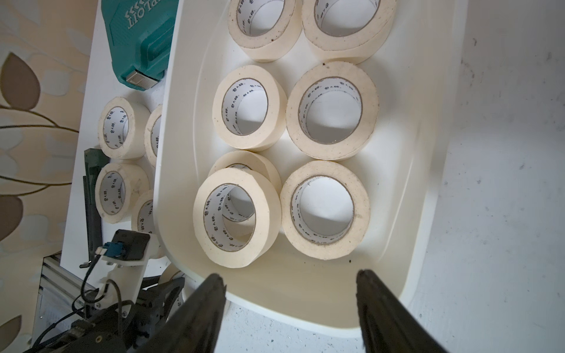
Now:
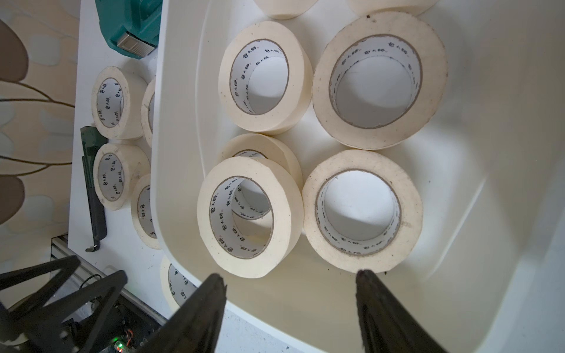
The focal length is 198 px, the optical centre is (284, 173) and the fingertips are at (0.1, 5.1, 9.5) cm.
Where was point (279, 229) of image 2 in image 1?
[260, 224]
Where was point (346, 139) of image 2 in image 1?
[312, 152]
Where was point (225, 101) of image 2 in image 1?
[218, 125]
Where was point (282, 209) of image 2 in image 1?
[262, 208]
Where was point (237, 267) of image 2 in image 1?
[225, 260]
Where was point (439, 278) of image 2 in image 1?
[387, 259]
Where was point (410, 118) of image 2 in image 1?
[356, 135]
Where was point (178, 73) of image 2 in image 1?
[179, 104]
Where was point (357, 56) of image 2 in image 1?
[320, 90]
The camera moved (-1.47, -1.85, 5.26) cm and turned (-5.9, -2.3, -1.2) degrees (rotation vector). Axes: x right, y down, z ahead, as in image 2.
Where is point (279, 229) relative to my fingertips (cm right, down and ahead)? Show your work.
Match in image 1: (260, 224)
Lens distortion: small
With the camera's turn undone = (260, 224) rotated by (5.9, 2.3, 1.2) degrees = (268, 202)
Disparity in y = 202 − 229 = -27 px
Pixels from centre = 202 − 173 = 29 px
Depth = (focal length × move down − pixels from centre × move ahead) / disparity = (198 × (-1.85) − 29 × 5.26) / (-27) = (-366.3 − 152.54) / (-27) = -518.84 / (-27) = 19.2 cm
Right of the camera ≈ -0.5 cm
Down from the camera ≈ 5.1 cm
Offset = (right, down, depth) − fingertips = (-0.5, 5.1, 19.2) − (0.1, 5.1, 9.5) = (-0.6, 0.0, 9.7) cm
Between the fingers? no
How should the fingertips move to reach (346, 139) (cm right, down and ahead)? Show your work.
Match in image 1: (312, 152)
Lens distortion: small
With the camera's turn undone = (312, 152) rotated by (5.9, 2.3, 1.2) degrees = (321, 132)
Disparity in x = 321 − 346 = -25 px
Pixels from centre = 321 − 284 = 37 px
Depth = (focal length × move right − pixels from centre × move ahead) / disparity = (198 × (-1.47) − 37 × 5.26) / (-25) = (-291.06 − 194.62) / (-25) = -485.68 / (-25) = 19.4 cm
Right of the camera ≈ 6.1 cm
Down from the camera ≈ -3.1 cm
Offset = (right, down, depth) − fingertips = (6.1, -3.1, 19.4) − (0.1, 5.1, 9.5) = (6.0, -8.2, 9.9) cm
Between the fingers? no
